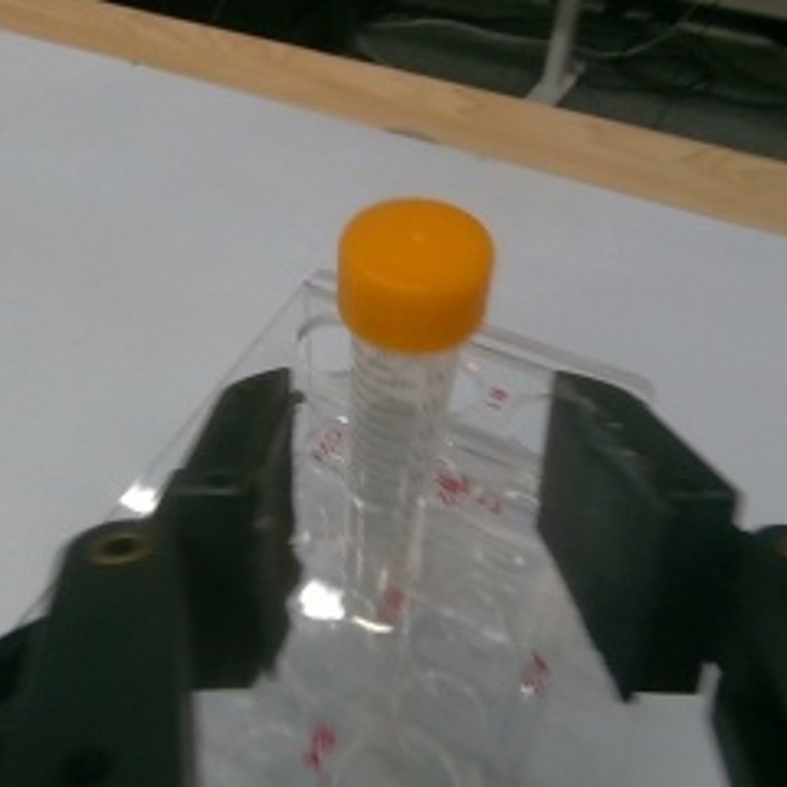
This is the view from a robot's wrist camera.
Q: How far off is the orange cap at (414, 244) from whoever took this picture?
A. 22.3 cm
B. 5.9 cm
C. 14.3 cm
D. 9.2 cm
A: D
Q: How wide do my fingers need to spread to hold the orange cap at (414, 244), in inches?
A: 0.8 in
